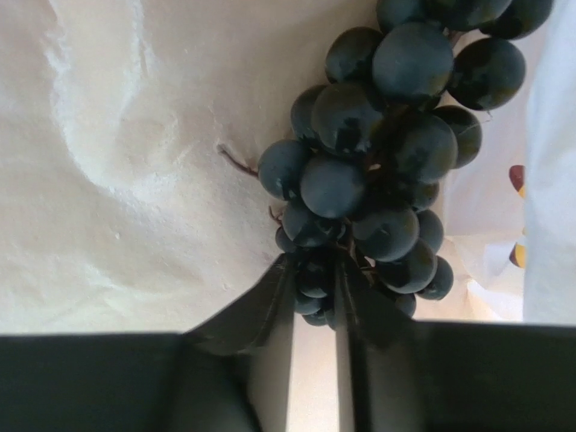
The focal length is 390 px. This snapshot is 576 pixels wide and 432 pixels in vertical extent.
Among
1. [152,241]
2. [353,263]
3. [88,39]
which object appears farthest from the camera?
[152,241]

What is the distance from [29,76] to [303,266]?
91 millimetres

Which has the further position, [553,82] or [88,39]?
[553,82]

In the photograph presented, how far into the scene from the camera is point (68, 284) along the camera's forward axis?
0.15 m

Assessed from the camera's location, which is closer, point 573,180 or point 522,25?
point 522,25

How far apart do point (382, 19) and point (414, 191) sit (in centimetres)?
4.7

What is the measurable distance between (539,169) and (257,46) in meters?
0.12

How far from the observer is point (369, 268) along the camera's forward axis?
12.5 centimetres

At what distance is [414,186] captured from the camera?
0.353 ft

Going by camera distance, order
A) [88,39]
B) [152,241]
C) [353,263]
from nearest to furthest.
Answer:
[88,39], [353,263], [152,241]

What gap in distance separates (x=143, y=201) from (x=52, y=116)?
3.6cm

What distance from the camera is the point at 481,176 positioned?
156mm

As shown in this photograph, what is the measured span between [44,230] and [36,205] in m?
0.01

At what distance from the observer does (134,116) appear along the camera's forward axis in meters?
0.11

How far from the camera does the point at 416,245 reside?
117 millimetres

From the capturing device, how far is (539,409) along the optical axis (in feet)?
0.09

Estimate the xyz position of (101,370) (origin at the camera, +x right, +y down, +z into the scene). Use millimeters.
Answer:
(-15, 13, 33)

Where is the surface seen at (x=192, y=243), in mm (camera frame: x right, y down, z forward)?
(-36, 10, 151)

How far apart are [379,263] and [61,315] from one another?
13.2cm

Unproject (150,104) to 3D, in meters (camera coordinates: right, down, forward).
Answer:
(-0.038, -0.031, 0.110)

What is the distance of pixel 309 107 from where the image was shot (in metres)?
0.11

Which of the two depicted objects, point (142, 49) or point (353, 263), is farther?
point (353, 263)

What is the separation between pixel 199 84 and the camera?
0.11 m
